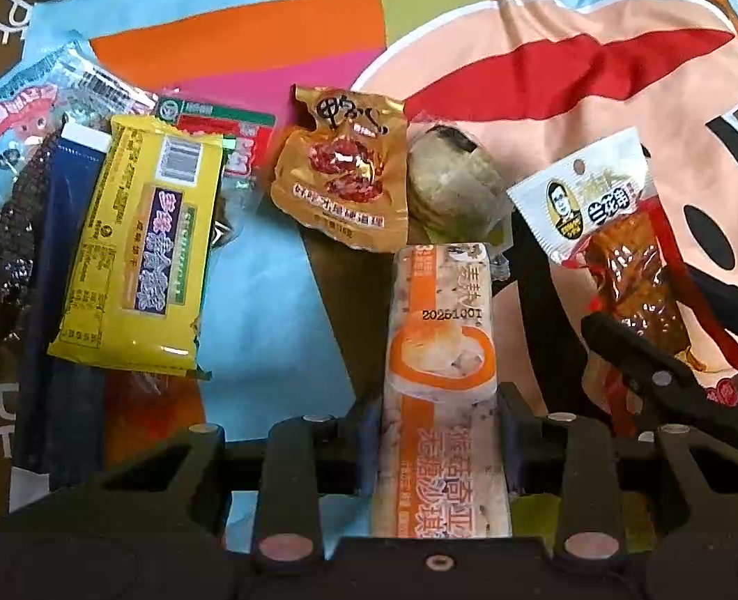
(1) How far does the spot at 167,111 lie from the point of view of this shot in meters?
Solution: 0.216m.
(2) Is the distance from the camera to the spot at 669,382 greater than the distance to the spot at 239,228?
Solution: No.
(3) If I drew a straight line from the spot at 239,228 to the spot at 447,431, how long would it be in meters?
Solution: 0.135m.
(4) Give me the depth of the spot at 152,470. Answer in meters.
Solution: 0.085m.
(5) Checking: how far is the spot at 505,324 from my camera right now in meters?
Solution: 0.242m.
(6) which is deeper the spot at 447,431 or the spot at 589,96
Solution: The spot at 589,96.
(7) Distance of the spot at 167,111 relative to the spot at 589,96 in meters?
Solution: 0.239m.
(8) how far is the spot at 669,382 from the spot at 152,470 in real life
Answer in meters.
Solution: 0.156m.
